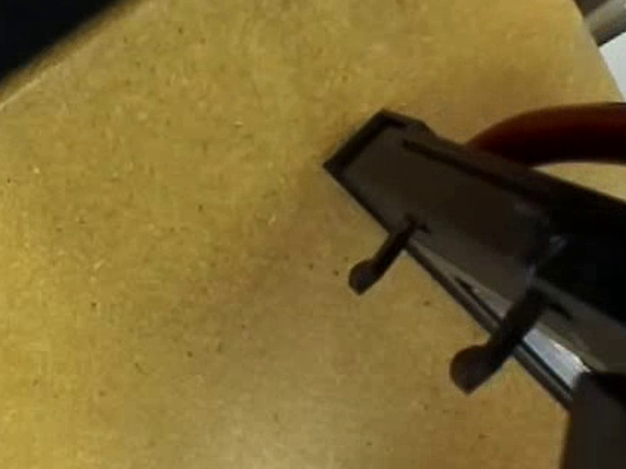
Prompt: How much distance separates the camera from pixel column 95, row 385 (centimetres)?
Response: The range from the camera to pixel column 95, row 385 is 50.4 centimetres.

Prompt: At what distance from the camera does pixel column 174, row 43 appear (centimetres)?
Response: The depth of pixel column 174, row 43 is 47.7 centimetres.

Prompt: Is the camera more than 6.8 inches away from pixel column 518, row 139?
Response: yep

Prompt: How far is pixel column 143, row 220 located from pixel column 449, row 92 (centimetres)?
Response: A straight line from pixel column 143, row 220 to pixel column 449, row 92 would be 14.8 centimetres long.

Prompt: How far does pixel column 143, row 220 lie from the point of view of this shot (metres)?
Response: Pixel column 143, row 220 is at a depth of 0.491 metres.

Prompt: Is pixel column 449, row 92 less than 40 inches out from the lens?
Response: yep

